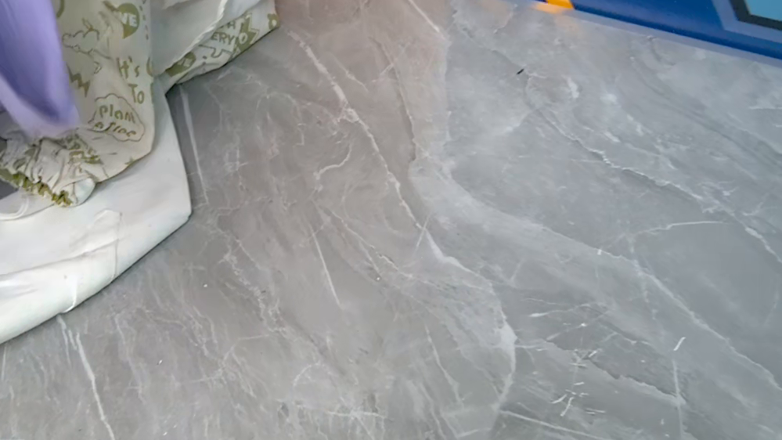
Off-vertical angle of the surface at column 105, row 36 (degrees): 27
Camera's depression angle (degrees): 55
